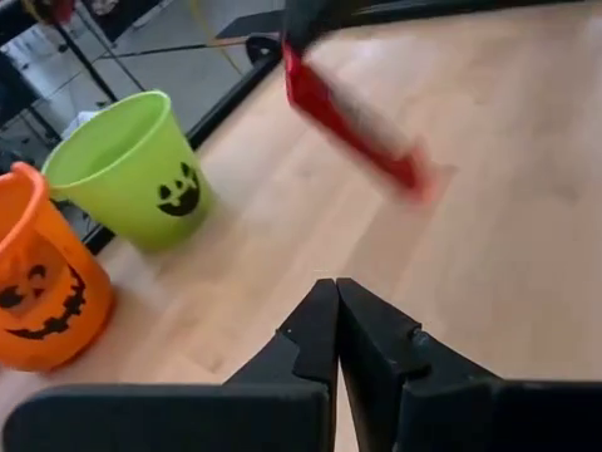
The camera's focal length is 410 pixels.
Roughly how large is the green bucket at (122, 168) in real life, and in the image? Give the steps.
True span ~ 16.8 cm
Opposite edges: (96, 116), (158, 249)
Span in the image = sqrt((158 - 96)**2 + (249 - 116)**2) = 147 px
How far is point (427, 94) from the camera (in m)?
0.450
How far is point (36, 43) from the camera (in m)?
3.549
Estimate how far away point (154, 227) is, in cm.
41.5
